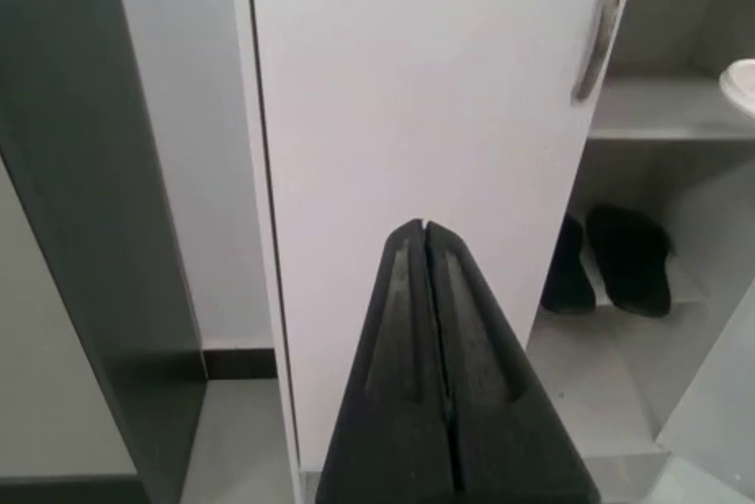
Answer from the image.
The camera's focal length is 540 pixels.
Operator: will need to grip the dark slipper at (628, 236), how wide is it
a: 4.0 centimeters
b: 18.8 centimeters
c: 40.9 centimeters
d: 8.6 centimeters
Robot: d
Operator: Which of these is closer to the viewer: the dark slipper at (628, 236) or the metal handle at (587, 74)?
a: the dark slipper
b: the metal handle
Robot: b
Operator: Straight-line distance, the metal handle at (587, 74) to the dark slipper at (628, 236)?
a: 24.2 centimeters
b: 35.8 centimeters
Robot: b
